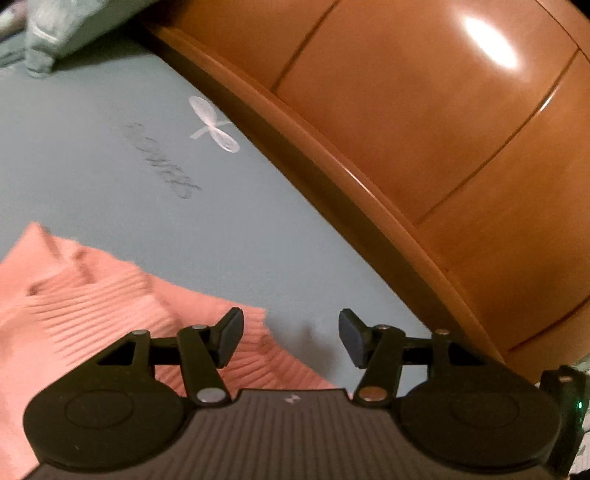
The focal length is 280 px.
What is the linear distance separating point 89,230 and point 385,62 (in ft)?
1.099

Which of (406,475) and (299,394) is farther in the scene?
(299,394)

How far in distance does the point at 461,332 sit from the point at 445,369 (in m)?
0.309

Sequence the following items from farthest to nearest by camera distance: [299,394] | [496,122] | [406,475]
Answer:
[496,122] > [299,394] > [406,475]

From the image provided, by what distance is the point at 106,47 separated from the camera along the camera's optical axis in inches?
12.11

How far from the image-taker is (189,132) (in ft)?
0.996

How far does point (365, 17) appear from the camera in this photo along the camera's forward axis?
8.74 inches

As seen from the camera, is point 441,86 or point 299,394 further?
point 441,86

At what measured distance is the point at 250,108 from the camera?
0.325 m

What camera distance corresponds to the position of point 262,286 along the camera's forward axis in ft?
0.815

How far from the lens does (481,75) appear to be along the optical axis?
0.194 m

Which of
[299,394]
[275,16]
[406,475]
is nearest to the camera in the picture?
[406,475]

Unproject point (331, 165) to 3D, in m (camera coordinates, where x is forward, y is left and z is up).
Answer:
(0.301, -0.044, 0.096)

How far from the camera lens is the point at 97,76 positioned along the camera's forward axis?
0.269 meters

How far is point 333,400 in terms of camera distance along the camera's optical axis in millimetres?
60

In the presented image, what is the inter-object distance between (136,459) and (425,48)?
0.355 m

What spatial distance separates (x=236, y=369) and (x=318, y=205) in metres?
0.226

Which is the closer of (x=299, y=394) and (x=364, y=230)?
(x=299, y=394)

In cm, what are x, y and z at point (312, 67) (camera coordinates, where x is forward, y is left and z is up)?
(28.0, -2.4, 22.0)

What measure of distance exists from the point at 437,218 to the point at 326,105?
185mm

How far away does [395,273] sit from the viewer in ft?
1.080

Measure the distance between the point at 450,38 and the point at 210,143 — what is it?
309 millimetres

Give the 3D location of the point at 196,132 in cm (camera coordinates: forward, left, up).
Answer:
(30.8, 12.0, 14.7)
